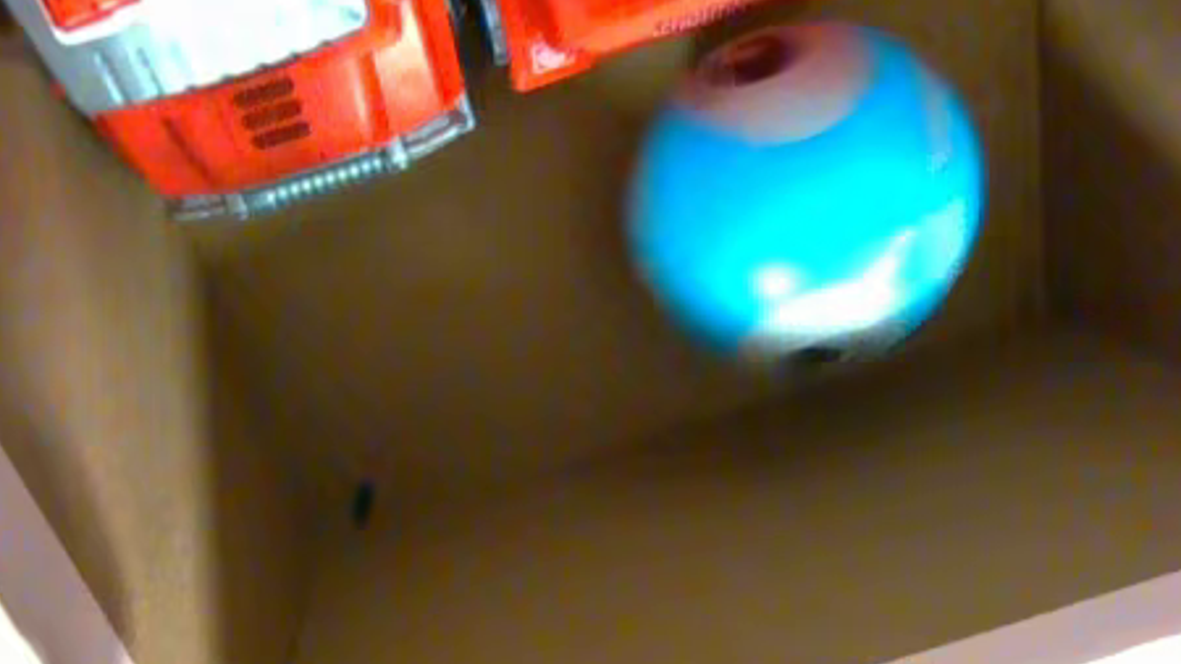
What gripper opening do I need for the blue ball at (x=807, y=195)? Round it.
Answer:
6 centimetres
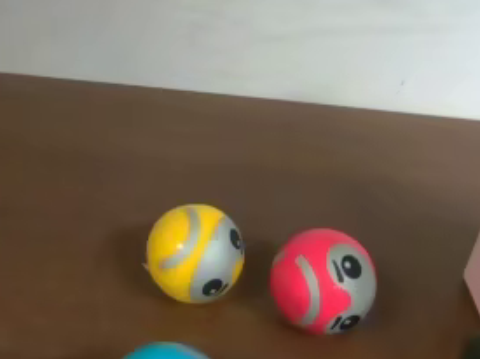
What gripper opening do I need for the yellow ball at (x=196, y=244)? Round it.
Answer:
6 centimetres
